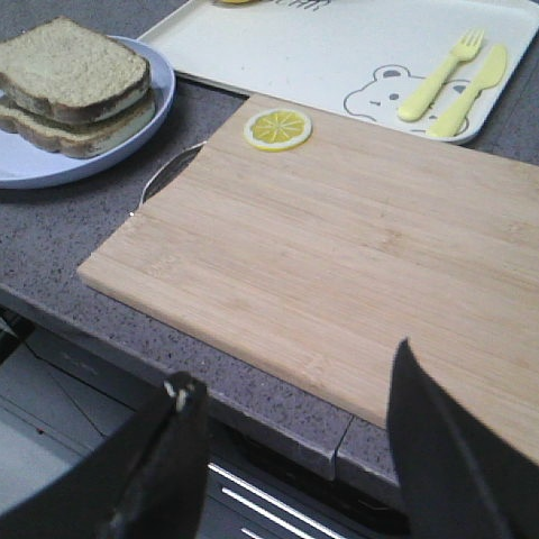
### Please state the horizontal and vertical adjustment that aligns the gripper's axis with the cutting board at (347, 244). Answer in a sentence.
It's 1.6 inches right and 2.2 inches down in the gripper's frame.

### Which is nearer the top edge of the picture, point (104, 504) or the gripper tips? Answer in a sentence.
The gripper tips are nearer the top of the picture than point (104, 504).

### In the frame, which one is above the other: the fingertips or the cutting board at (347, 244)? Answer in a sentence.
In the frame, the cutting board at (347, 244) is above the fingertips.

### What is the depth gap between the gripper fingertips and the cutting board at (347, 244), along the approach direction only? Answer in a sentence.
Ignoring sideways offset, the cutting board at (347, 244) is ahead of the fingertips along the gripper's pointing direction by 10.5 inches.

